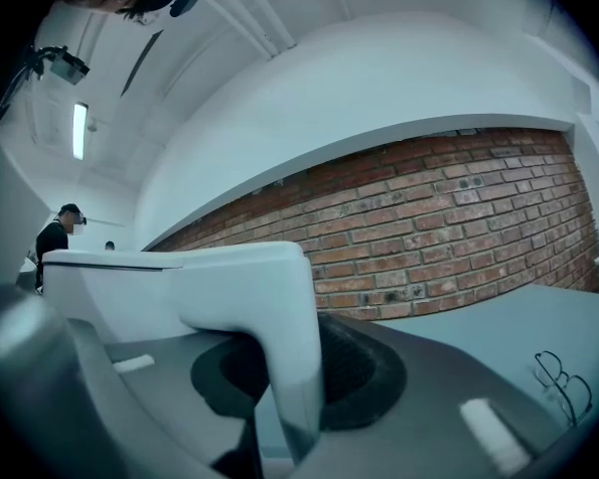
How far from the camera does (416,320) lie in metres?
0.371

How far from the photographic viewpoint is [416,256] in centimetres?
42.7

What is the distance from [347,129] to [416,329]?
703 mm

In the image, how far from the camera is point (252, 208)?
2.667ft

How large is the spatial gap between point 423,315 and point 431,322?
6.3 cm

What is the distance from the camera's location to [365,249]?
512 millimetres

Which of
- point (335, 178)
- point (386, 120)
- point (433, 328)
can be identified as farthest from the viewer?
point (335, 178)

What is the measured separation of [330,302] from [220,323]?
53.5 centimetres

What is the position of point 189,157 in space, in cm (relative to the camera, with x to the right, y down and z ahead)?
(-101.0, -75.1, 112.7)

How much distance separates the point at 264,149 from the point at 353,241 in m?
0.591

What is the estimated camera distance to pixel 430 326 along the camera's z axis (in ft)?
1.010

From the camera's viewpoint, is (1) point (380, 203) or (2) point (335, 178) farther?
(2) point (335, 178)

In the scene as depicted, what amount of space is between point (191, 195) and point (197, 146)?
53.2 cm

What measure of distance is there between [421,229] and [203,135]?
5.513 ft

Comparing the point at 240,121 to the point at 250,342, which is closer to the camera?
the point at 250,342

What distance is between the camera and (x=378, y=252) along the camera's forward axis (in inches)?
19.33

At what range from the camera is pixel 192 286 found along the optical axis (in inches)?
2.79

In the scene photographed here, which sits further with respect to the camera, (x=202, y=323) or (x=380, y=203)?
(x=380, y=203)

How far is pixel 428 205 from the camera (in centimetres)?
42.6

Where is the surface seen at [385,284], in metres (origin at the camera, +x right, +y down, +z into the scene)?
(0.291, 0.153, 0.463)

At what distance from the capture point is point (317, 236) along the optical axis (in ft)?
2.002

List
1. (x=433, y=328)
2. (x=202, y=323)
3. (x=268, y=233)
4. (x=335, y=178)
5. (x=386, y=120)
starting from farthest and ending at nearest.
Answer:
(x=268, y=233), (x=335, y=178), (x=386, y=120), (x=433, y=328), (x=202, y=323)

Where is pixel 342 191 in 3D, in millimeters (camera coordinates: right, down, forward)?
(174, -194, 585)
